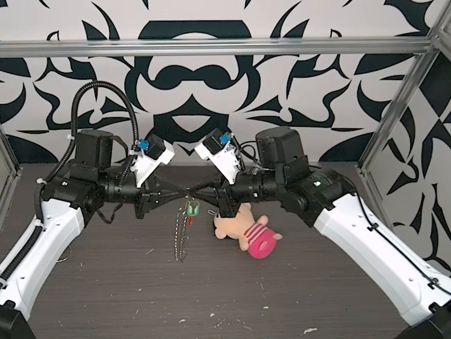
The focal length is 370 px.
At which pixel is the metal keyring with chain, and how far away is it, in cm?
(181, 220), 79.1 cm
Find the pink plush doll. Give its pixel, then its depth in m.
(254, 237), 0.987 m
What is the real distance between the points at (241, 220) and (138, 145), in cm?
47.3
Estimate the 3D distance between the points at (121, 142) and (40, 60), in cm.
52.7
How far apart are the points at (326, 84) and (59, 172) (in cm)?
82.2
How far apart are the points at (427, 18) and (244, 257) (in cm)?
75.4
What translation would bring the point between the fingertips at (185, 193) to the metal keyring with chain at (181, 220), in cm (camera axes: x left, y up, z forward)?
0.8, -5.6, 5.9
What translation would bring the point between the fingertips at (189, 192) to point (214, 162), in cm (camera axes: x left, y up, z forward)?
-4.0, 4.9, -8.7
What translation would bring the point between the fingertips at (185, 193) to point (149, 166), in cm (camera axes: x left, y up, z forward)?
6.7, 4.5, -7.4
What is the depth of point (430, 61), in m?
0.979
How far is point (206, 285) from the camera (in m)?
0.967
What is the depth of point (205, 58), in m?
1.009
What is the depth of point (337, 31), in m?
0.952
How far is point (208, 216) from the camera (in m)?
1.103
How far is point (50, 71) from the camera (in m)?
1.027
